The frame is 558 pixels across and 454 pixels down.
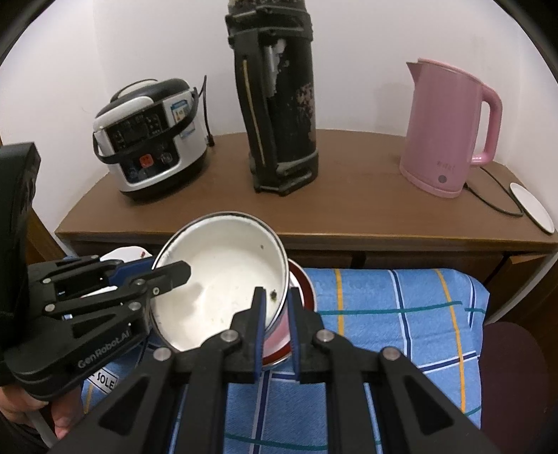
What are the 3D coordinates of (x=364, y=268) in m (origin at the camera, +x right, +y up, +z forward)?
(0.127, -0.060, 0.297)

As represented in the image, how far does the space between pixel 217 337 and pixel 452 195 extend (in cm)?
41.0

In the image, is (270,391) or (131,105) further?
(131,105)

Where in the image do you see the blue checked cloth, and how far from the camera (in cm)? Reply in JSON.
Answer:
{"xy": [404, 316], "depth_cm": 21.7}

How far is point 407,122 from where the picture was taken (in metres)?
0.45

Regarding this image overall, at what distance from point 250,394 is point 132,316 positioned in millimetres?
164

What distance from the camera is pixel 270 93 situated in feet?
0.79

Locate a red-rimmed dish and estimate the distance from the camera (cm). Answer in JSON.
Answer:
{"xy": [303, 281], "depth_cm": 21.1}

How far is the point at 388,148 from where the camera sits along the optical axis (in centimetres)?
42.9

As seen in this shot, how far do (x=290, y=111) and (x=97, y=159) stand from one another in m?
0.57

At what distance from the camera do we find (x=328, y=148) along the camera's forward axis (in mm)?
440

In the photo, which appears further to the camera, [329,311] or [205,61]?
[205,61]

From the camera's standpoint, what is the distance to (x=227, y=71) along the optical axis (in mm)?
439

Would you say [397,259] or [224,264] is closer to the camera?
[224,264]

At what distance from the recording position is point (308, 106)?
0.27 meters

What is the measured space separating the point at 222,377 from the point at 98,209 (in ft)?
1.72

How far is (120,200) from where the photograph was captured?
1.273 ft

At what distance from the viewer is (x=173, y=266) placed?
0.14 metres

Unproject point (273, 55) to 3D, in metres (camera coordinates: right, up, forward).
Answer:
(-0.003, 0.211, 0.205)
